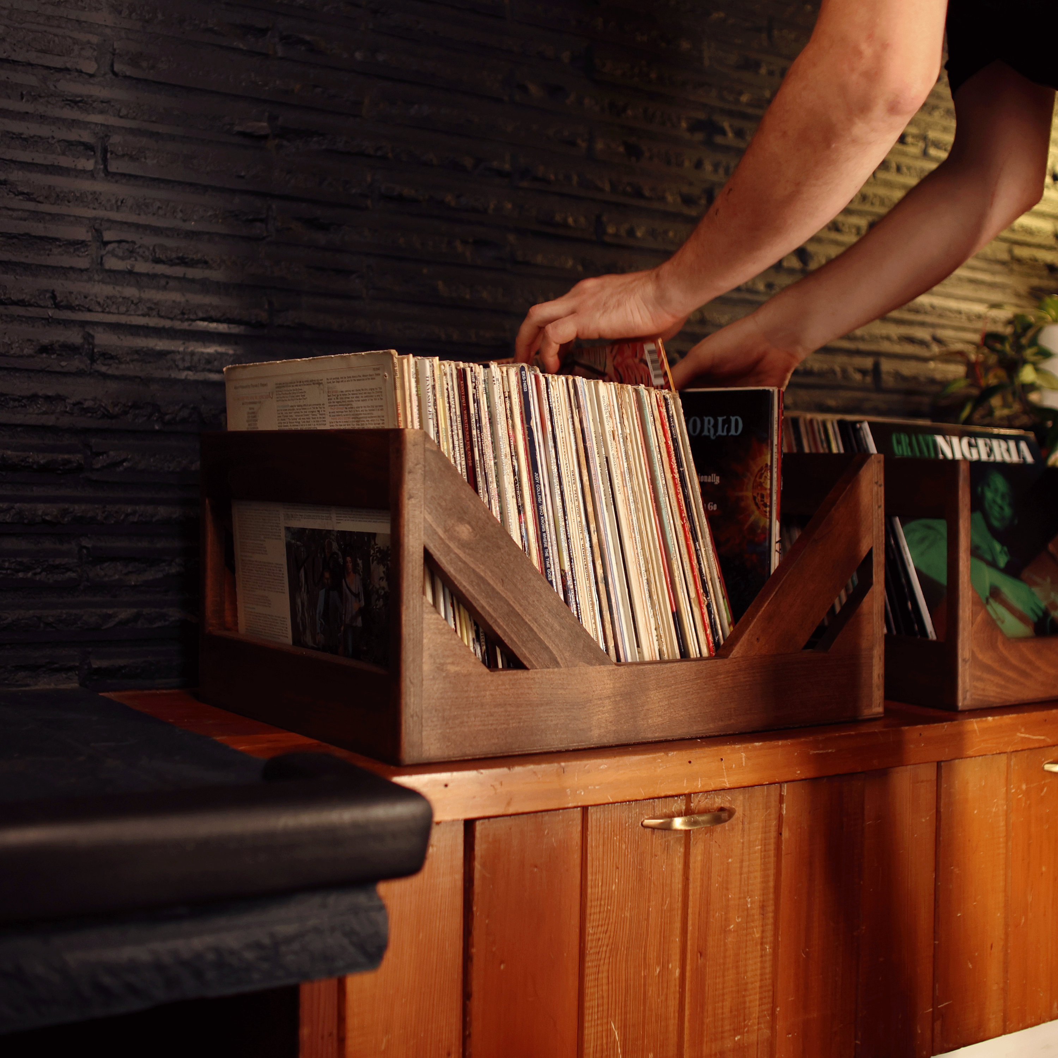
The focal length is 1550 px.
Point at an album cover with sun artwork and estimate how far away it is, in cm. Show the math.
Location: (737, 480)
Endpoints: (729, 389), (748, 607)
Size in the image = sqrt((748 - 729)^2 + (607 - 389)^2) = 219 px
Actual size: about 22.3 cm
Distance = focal length * actual size / size in the image = 1550 * 22.3 / 219 = 157.8 cm
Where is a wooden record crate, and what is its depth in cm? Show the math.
Location: (532, 615)
Endpoints: (204, 594), (881, 641)
Size in the image = sqrt((881 - 204)^2 + (641 - 594)^2) = 679 px
Actual size: about 60.5 cm
Distance = focal length * actual size / size in the image = 1550 * 60.5 / 679 = 138.1 cm
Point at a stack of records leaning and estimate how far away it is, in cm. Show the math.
Location: (537, 481)
Endpoints: (229, 367), (724, 591)
Size in the image = sqrt((724 - 229)^2 + (591 - 367)^2) = 543 px
Actual size: about 50.5 cm
Distance = focal length * actual size / size in the image = 1550 * 50.5 / 543 = 144.2 cm
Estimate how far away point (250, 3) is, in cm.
171.9
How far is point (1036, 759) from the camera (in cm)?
161.8
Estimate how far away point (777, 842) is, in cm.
143.7
